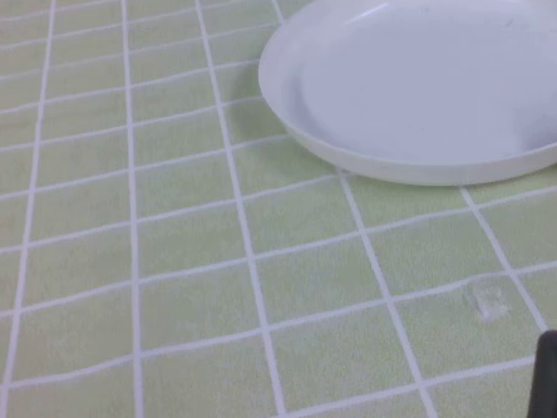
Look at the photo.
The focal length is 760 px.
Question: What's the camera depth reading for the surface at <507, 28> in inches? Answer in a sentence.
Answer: The estimated depth of the surface at <507, 28> from the camera is 16.3 inches.

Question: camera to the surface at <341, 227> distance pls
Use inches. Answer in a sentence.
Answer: Looking through the camera, the surface at <341, 227> is about 12.7 inches away.

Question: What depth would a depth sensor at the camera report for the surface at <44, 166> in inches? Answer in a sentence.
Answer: The surface at <44, 166> appears at a camera distance of 15.5 inches.

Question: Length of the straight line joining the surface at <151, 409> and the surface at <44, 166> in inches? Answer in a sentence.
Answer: The direct distance between the surface at <151, 409> and the surface at <44, 166> works out to 6.8 inches.

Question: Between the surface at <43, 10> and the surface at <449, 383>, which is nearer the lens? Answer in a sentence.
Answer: For the surface at <449, 383> versus the surface at <43, 10>, closer to the camera is the surface at <449, 383>.

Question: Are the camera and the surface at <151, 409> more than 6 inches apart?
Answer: yes

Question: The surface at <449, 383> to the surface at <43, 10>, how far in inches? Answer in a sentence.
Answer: Between the surface at <449, 383> and the surface at <43, 10>, the distance is 16.2 inches.

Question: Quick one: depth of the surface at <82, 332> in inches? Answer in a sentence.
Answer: From the lens, the surface at <82, 332> is about 11.9 inches away.

